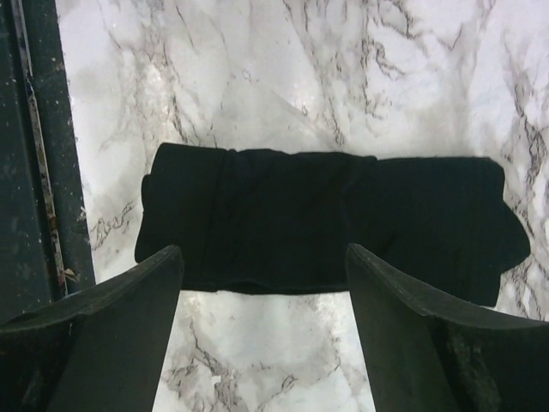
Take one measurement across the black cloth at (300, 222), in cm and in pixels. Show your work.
Actual size ≈ 23.0 cm
Endpoints: (143, 215), (524, 233)
Size in pixels = √((524 - 143)² + (233 - 215)²) = 381 px
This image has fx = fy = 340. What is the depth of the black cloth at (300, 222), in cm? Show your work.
Depth = focal length · actual size / size in pixels = 340 · 23.0 / 381 = 20.5 cm
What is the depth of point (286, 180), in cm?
19.8
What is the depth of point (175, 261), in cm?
13.8
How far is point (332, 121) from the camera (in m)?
0.221
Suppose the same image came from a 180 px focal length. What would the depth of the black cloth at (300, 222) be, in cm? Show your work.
Depth = focal length · actual size / size in pixels = 180 · 23.0 / 381 = 10.9 cm
